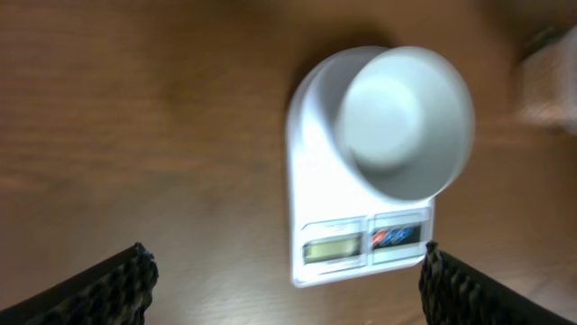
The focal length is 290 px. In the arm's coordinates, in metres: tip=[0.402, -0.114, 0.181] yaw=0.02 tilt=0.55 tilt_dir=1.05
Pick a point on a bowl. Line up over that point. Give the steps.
Bowl: at (407, 122)
Going straight down, the gripper lands at: (229, 200)
Error right in the picture ≈ 0.162 m
Error up in the picture ≈ 0.075 m
Picture right, in the arm's axes = (cos(yaw), sin(yaw)) = (cos(0.02), sin(0.02)) = (1.000, 0.020)
Picture up, in the arm's axes = (-sin(yaw), cos(yaw)) = (-0.020, 1.000)
Move = error right × picture right + error up × picture up = 0.162 × (1.000, 0.020) + 0.075 × (-0.020, 1.000) = (0.161, 0.078) m
Target = tip + move = (0.402, -0.114) + (0.161, 0.078) = (0.563, -0.036) m
Length of the move = √(0.161² + 0.078²) = 0.179 m
Already lined up (within 0.02 m)? 0.179 ≥ 0.02, so no
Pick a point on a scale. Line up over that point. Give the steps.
Scale: at (351, 244)
Going straight down, the gripper lands at: (229, 200)
Error right in the picture ≈ 0.118 m
Error up in the picture ≈ -0.044 m
Picture right, in the arm's axes = (cos(yaw), sin(yaw)) = (cos(0.02), sin(0.02)) = (1.000, 0.020)
Picture up, in the arm's axes = (-sin(yaw), cos(yaw)) = (-0.020, 1.000)
Move = error right × picture right + error up × picture up = 0.118 × (1.000, 0.020) + (-0.044) × (-0.020, 1.000) = (0.119, -0.042) m
Target = tip + move = (0.402, -0.114) + (0.119, -0.042) = (0.521, -0.156) m
Length of the move = √(0.119² + (-0.042)²) = 0.126 m
Already lined up (within 0.02 m)? 0.126 ≥ 0.02, so no
